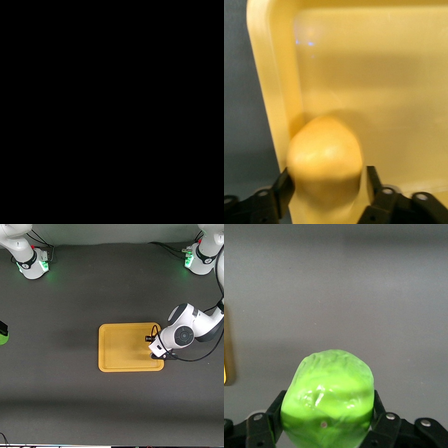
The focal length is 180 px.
| the potato at (x=324, y=154) camera range | 131 mm |
| larger camera distance the point at (x=239, y=92) or the point at (x=388, y=162) | the point at (x=388, y=162) |
| the point at (x=340, y=17) compared to the point at (x=348, y=86), nearer | the point at (x=340, y=17) |
| the point at (x=238, y=159) z distance from camera | 192 mm |
| sensor-to-point at (x=411, y=106) distance | 189 mm |
